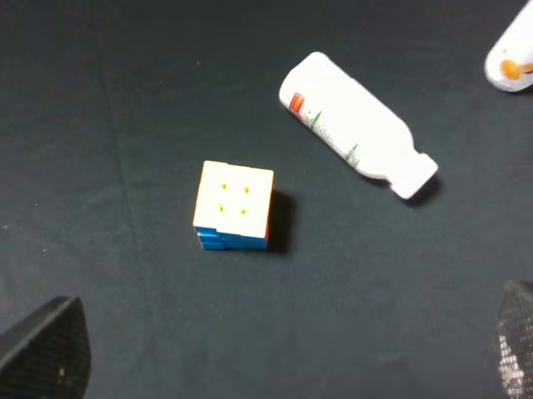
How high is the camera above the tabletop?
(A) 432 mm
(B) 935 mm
A
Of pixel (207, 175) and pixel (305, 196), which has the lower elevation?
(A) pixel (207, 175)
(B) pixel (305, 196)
B
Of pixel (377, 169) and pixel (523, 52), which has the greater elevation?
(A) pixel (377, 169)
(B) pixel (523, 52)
B
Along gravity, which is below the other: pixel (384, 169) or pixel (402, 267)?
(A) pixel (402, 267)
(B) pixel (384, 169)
A
